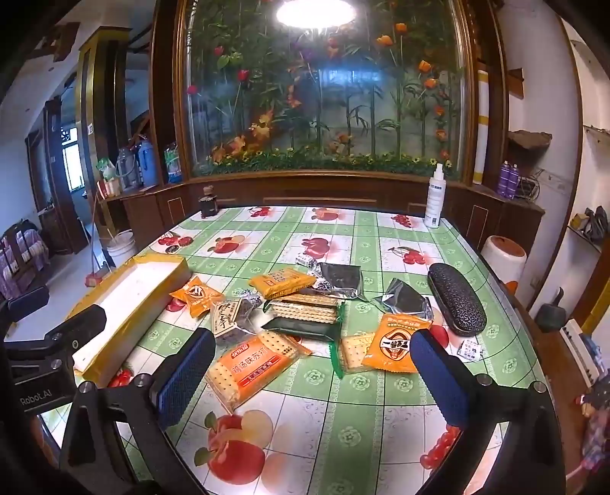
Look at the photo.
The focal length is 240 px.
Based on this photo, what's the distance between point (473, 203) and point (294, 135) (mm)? ~1132 millimeters
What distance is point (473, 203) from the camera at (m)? ~1.121 meters
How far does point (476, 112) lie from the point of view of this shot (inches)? ~34.9 inches
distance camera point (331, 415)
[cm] ~20.3 centimeters
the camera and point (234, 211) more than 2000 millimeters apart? no
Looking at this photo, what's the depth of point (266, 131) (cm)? ~118.7 centimeters
